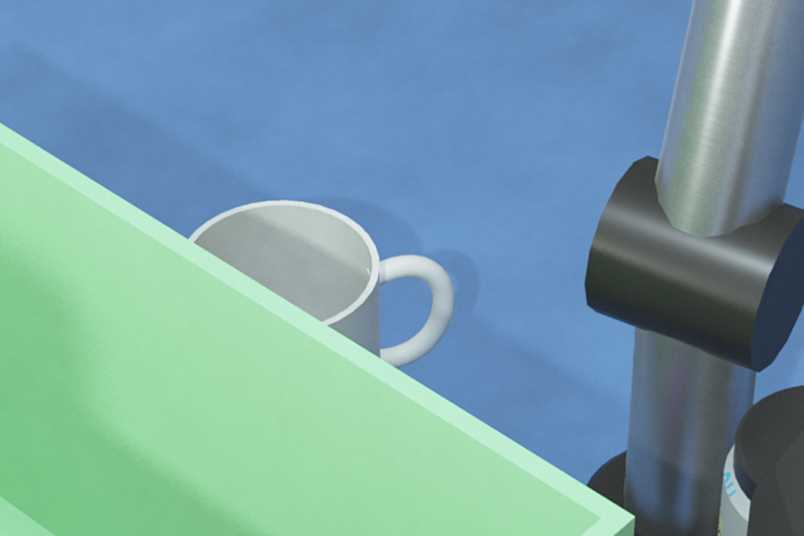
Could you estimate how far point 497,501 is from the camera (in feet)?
3.37

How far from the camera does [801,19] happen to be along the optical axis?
109.1cm

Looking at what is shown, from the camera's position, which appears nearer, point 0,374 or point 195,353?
point 195,353

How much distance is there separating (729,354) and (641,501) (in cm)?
11.1

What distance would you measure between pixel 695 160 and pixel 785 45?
57mm

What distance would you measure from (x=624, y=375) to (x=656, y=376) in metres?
0.18

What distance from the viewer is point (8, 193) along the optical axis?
1.15m

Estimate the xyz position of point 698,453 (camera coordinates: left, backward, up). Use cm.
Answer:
(-12.0, -119.1, -7.5)

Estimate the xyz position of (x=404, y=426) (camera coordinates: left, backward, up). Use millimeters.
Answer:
(-1, -1043, -56)

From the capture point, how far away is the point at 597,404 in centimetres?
134.3

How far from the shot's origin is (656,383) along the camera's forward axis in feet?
3.85

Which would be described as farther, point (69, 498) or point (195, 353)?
point (69, 498)

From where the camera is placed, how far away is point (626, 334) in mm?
1378

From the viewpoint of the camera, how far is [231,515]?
116.3 cm

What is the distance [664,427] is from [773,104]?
153 mm

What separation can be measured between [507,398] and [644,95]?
0.23 metres

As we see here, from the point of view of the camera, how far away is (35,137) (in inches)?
58.60

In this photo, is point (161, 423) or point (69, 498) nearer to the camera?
point (161, 423)

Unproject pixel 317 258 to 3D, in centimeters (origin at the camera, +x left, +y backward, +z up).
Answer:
(3.8, -132.5, 0.4)

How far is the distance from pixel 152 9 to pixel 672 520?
0.49 m

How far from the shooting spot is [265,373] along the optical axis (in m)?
1.09
